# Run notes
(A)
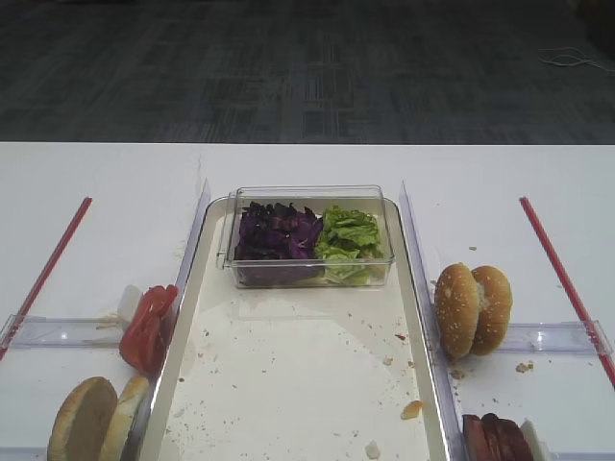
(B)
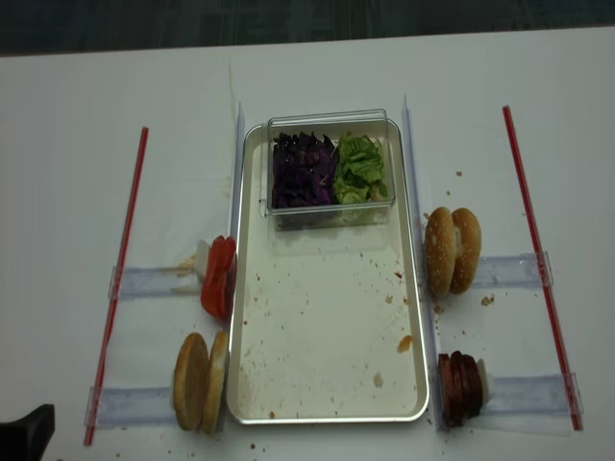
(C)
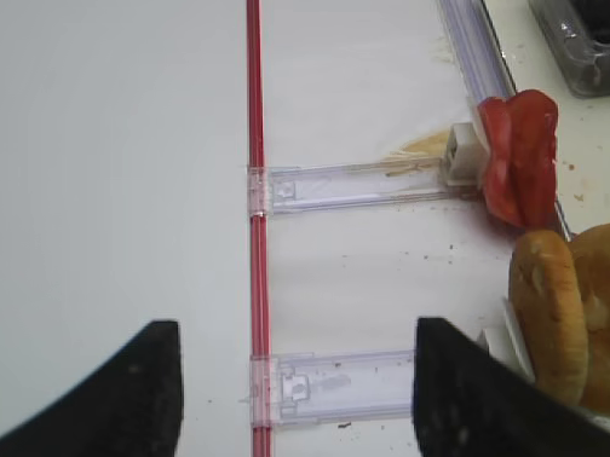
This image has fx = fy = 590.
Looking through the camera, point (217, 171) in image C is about 42.4 cm away.
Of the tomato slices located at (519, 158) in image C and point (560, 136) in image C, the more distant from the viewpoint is point (560, 136) in image C.
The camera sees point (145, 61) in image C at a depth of 49.3 cm.
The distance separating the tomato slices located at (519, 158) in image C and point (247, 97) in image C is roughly 21.2 cm.
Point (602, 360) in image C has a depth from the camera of 27.8 cm.
